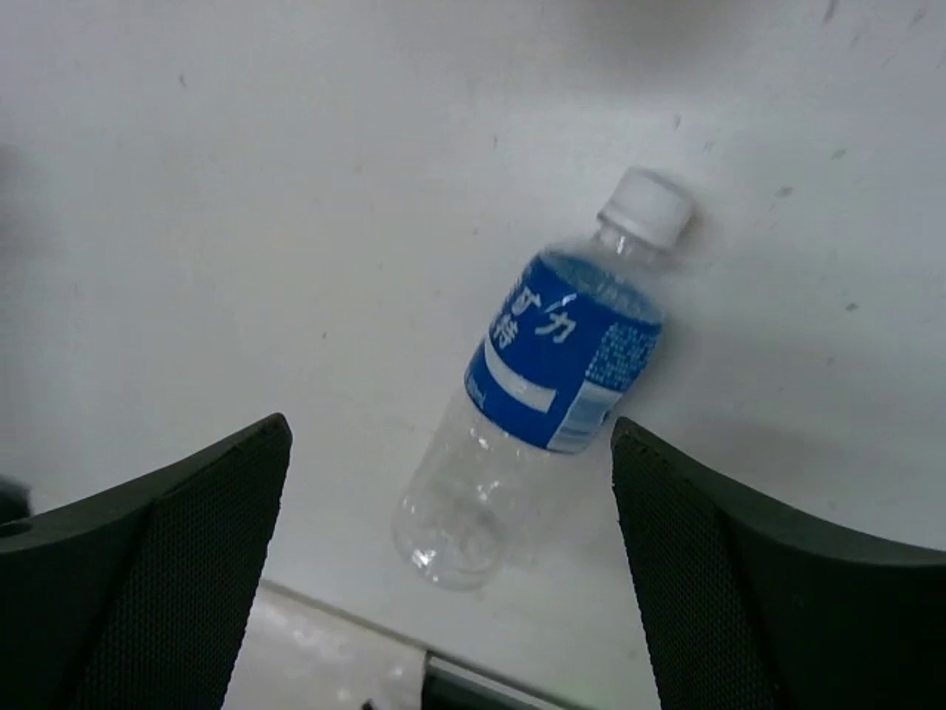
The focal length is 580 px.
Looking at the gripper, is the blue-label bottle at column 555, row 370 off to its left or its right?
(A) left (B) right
B
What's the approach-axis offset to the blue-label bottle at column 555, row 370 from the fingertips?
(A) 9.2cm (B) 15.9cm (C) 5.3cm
C
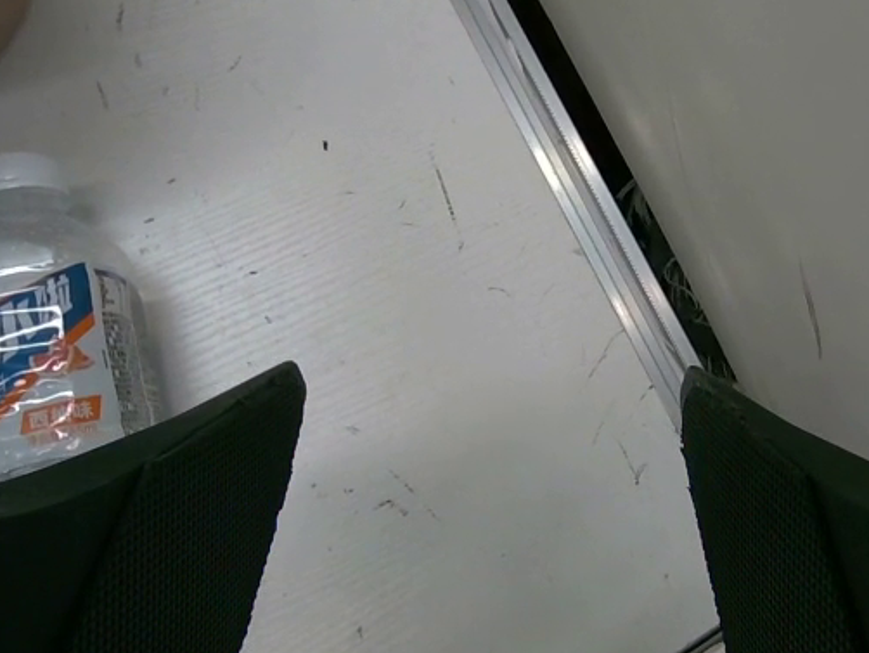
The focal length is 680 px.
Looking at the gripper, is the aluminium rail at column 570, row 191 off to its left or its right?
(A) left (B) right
B
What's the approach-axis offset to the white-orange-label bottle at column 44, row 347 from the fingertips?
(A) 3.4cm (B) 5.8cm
B
